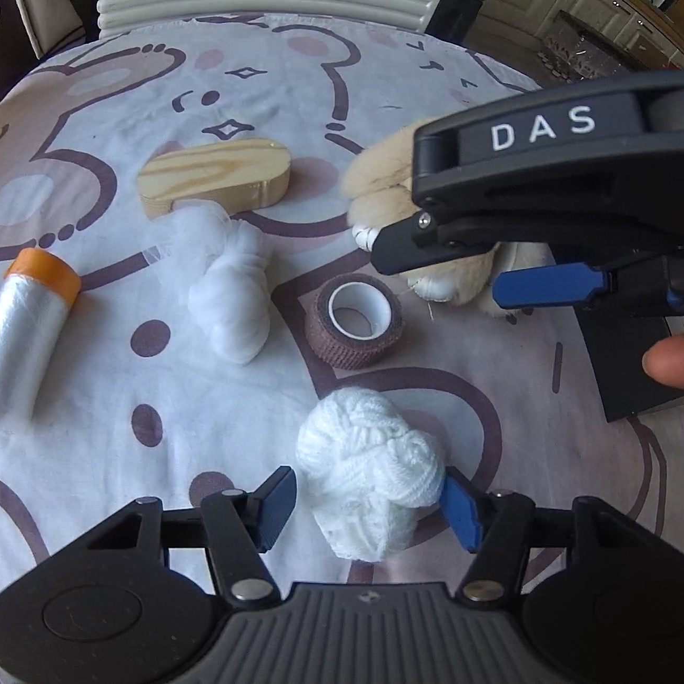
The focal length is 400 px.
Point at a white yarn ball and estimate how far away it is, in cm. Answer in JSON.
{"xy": [372, 469], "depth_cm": 13.2}
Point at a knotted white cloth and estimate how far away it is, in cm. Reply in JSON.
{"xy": [232, 284], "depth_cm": 15.5}
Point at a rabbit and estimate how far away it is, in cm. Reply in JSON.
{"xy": [385, 179], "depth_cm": 19.1}
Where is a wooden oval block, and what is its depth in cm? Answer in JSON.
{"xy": [217, 177], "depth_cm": 18.9}
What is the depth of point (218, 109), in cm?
23.4
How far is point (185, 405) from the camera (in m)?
0.17
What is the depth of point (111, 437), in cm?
15.6
